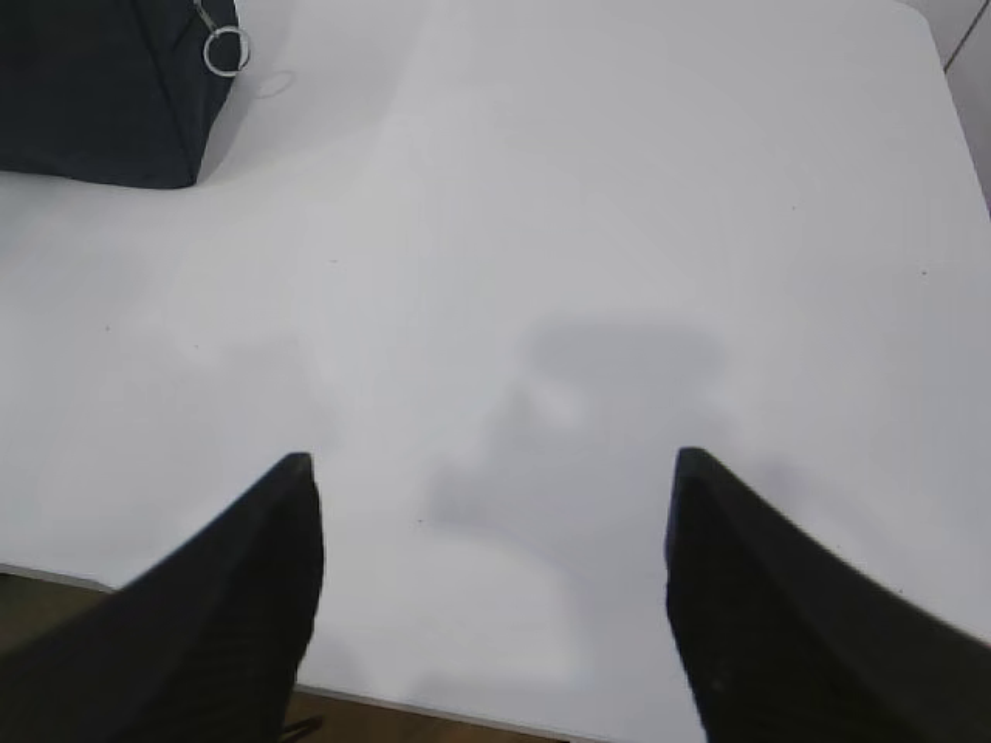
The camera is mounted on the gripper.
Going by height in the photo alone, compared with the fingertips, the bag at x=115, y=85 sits higher.
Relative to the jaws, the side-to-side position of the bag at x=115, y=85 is 18.7 cm to the left.
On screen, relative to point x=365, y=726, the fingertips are higher.
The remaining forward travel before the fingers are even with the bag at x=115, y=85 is 31.9 cm.
